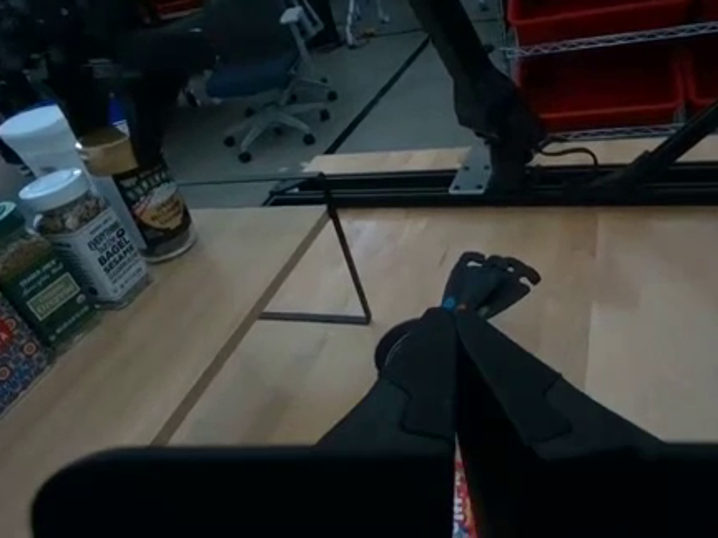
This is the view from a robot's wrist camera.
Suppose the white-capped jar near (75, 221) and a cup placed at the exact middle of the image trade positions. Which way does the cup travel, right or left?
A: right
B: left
B

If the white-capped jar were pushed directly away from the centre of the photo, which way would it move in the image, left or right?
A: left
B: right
A

